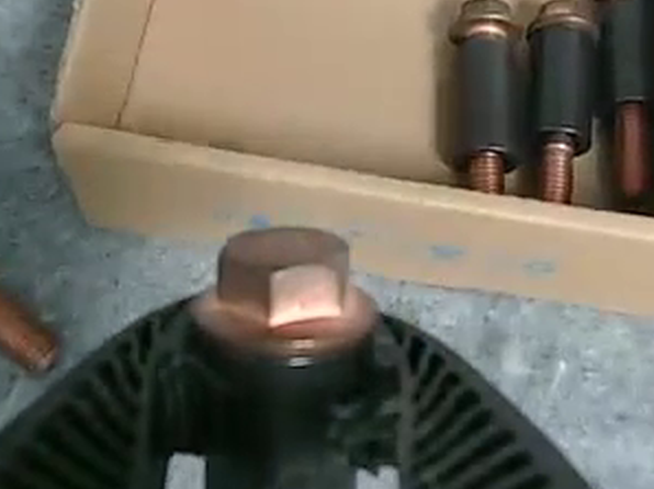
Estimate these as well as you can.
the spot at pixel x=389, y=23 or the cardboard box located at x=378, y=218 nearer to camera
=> cardboard box located at x=378, y=218
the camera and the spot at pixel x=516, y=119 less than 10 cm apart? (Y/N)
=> N
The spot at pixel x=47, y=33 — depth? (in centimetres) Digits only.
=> 28.0
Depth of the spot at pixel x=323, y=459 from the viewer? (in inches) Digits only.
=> 4.3
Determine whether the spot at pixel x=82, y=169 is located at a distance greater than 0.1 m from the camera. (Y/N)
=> Y
